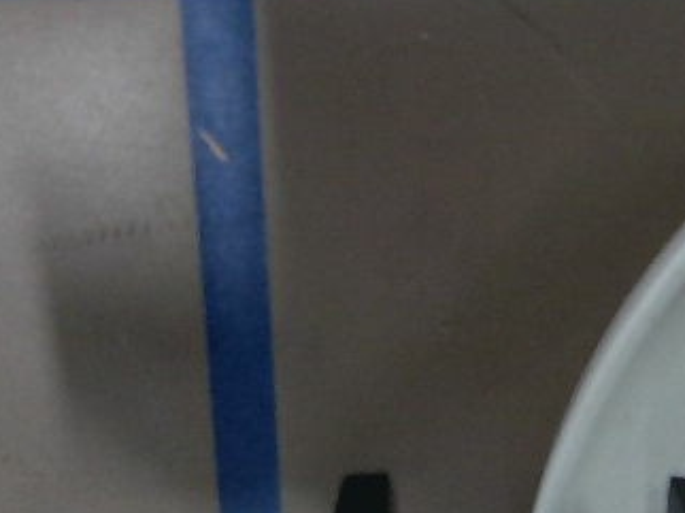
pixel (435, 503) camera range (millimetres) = 185
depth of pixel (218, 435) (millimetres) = 176
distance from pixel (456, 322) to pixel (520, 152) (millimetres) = 32
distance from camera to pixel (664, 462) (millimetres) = 174
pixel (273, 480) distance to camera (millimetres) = 181
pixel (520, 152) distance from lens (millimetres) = 161
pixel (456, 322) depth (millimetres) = 172
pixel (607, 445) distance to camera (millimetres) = 169
